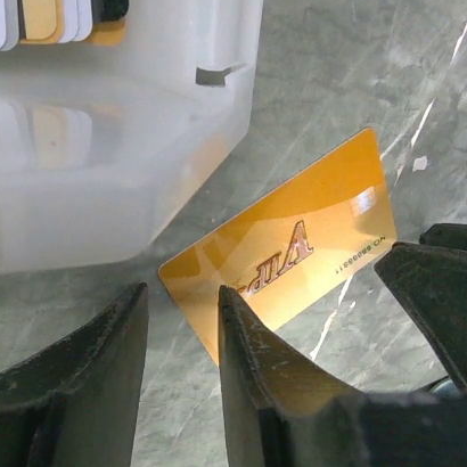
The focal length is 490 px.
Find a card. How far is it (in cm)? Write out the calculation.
Location: (292, 247)
Endpoints: (187, 318), (385, 184)
Size in the image = sqrt((385 - 187)^2 + (318 - 184)^2) = 239 px
True size: about 8.6 cm
Depth = focal length * true size / size in the image = 490 * 8.6 / 239 = 17.6 cm
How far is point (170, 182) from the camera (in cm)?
5.4
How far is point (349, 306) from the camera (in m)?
0.199
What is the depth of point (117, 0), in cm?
8.7
